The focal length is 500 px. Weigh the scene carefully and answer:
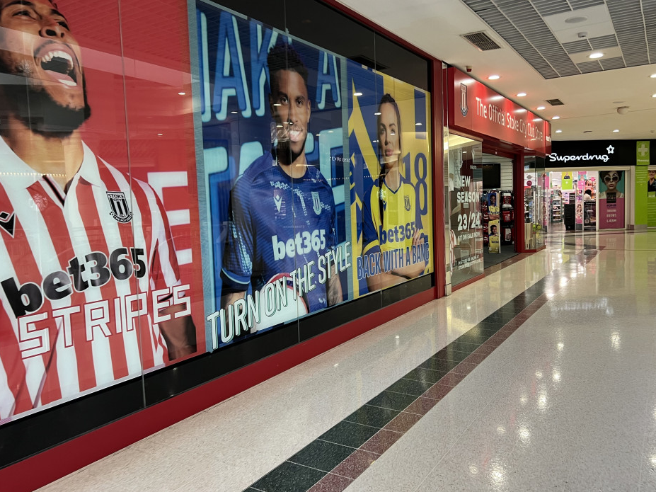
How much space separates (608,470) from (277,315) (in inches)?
95.6

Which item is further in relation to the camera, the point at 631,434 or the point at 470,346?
the point at 470,346

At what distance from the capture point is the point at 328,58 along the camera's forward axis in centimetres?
461

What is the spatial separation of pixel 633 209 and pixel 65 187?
796 inches

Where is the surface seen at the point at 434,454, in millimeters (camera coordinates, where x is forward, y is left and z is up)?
(2608, -555, -1086)

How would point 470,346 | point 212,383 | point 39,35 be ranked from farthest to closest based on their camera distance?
point 470,346 > point 212,383 > point 39,35

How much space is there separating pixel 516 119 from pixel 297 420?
855cm

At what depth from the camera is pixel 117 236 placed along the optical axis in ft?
9.20

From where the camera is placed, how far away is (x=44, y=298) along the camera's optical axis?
248 cm

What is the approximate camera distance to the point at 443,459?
2553 mm

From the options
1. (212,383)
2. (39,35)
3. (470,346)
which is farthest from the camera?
(470,346)

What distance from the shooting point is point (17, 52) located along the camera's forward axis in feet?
7.85

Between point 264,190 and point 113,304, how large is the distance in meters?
1.49

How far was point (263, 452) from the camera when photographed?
8.89 ft

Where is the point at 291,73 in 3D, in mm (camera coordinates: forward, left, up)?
(4143, 299, 1435)

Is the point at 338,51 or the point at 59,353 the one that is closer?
the point at 59,353

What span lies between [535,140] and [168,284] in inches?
410

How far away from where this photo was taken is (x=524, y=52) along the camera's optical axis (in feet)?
21.0

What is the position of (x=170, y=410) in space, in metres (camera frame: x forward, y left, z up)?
(3.12, 0.97, -1.02)

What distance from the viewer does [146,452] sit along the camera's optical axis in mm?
2795

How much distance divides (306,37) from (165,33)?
1.54 meters

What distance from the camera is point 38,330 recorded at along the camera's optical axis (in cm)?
246

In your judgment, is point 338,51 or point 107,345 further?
point 338,51
